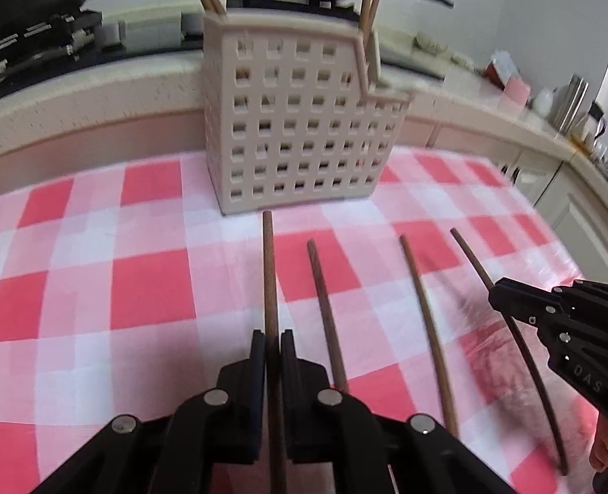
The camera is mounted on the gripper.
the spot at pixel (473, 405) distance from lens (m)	0.16
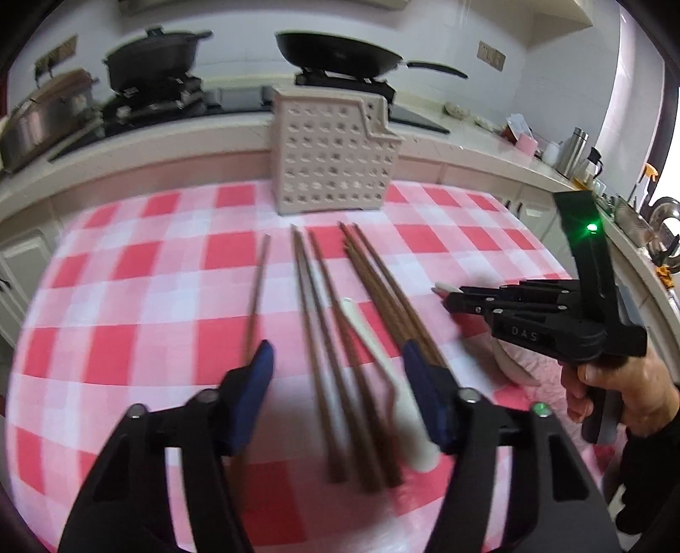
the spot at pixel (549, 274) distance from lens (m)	0.33
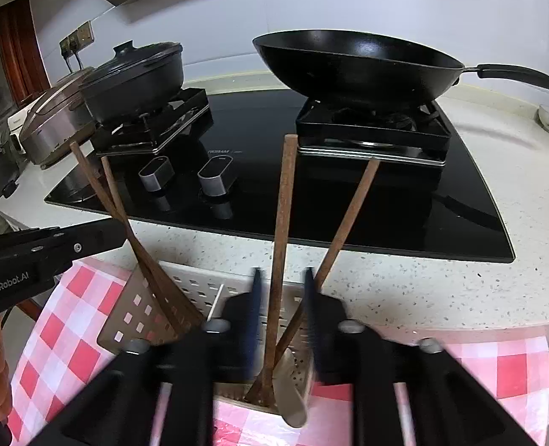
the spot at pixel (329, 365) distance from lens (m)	0.07
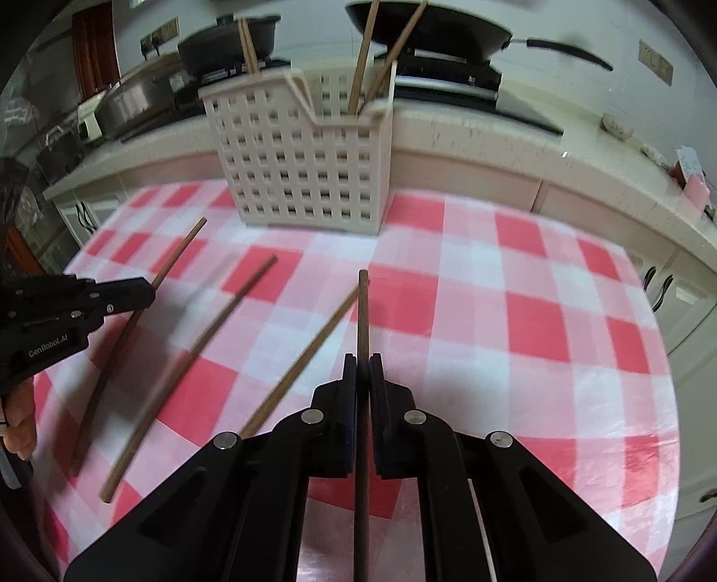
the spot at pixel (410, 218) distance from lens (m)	0.26
